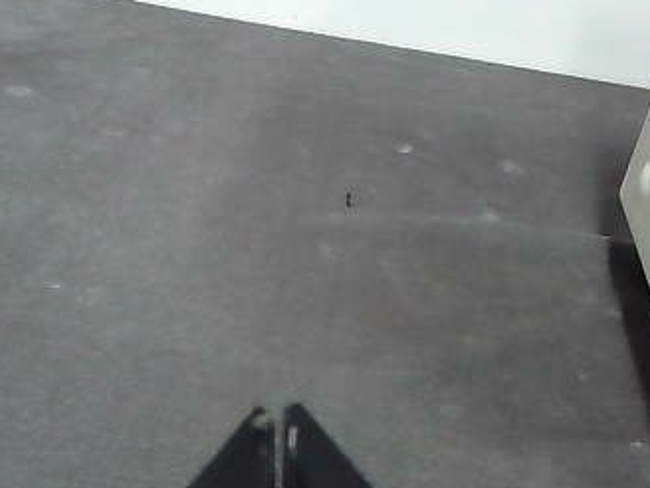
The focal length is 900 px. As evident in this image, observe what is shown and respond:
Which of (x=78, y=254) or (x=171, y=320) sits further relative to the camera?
(x=78, y=254)

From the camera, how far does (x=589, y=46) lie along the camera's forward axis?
0.690 meters

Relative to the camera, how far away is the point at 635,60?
693 mm

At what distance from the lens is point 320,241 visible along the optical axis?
428 mm

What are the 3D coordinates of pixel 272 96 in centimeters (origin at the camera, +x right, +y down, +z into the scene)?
(-3.4, -9.6, 57.8)

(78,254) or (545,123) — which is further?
(545,123)

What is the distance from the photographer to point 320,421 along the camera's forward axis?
0.321 metres

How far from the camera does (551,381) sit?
1.186 feet

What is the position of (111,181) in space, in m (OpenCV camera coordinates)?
(-0.107, -0.031, 0.447)

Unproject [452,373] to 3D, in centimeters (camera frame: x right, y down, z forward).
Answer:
(5.0, 5.1, 35.7)

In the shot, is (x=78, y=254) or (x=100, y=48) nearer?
(x=78, y=254)

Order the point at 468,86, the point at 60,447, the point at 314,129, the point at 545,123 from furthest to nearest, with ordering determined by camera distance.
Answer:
the point at 468,86 → the point at 545,123 → the point at 314,129 → the point at 60,447

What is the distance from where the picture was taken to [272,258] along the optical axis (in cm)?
40.7

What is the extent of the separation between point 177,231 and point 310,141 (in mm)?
134

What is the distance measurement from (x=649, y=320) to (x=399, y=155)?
0.175 metres

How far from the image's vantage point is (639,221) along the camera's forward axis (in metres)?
0.422

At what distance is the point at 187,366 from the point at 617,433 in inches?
6.33

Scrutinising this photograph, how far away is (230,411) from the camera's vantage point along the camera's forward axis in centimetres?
31.7

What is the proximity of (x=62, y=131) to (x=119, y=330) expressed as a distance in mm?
183

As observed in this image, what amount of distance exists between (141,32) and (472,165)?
275 millimetres

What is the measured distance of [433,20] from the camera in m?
0.687

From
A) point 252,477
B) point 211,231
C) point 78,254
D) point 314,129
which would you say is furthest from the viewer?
point 314,129

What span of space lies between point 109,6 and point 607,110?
1.251ft
